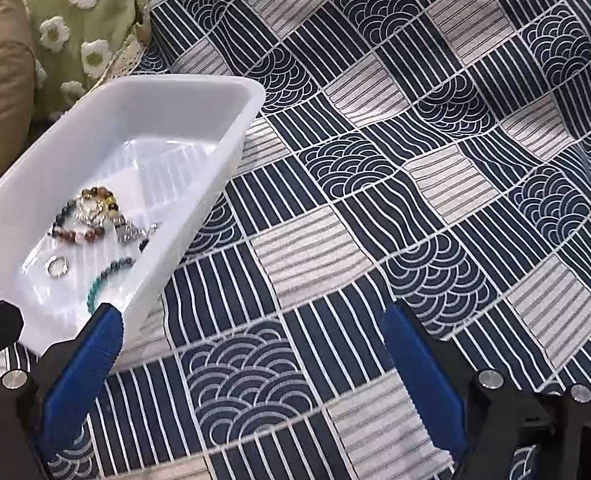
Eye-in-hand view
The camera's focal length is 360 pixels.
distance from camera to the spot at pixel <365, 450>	182mm
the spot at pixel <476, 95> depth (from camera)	324mm
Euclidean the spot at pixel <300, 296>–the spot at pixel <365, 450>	112mm
